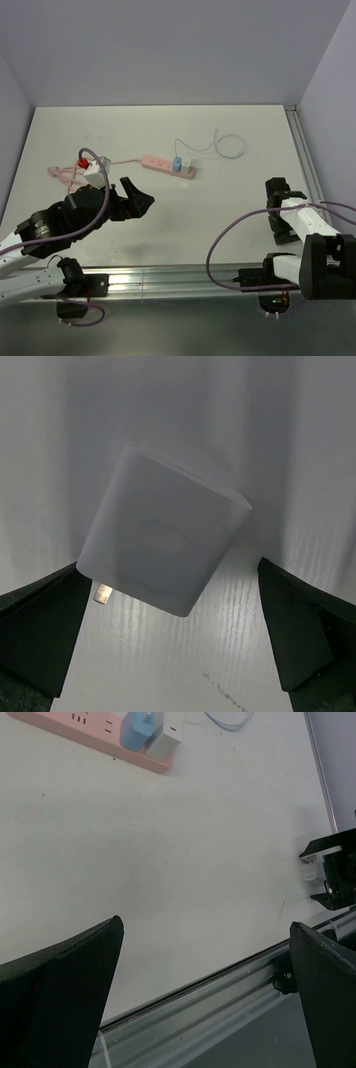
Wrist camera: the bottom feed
<question>Must the end effector translate rightward to align with the plug at pixel 136,729? Write 1 for yes and 0 for no.</question>
<answer>0</answer>
<question>Tell me whether the jaws would still fall short of the strip at pixel 77,726 once pushed 10 cm along their axis. Write 1 for yes and 0 for no.</question>
<answer>1</answer>
<question>How far must the jaws travel forward to reach the level of the plug at pixel 136,729?</question>
<answer>Something like 29.1 cm.</answer>
<question>The strip at pixel 77,726 left of the gripper? Write 1 for yes and 0 for no.</question>
<answer>1</answer>
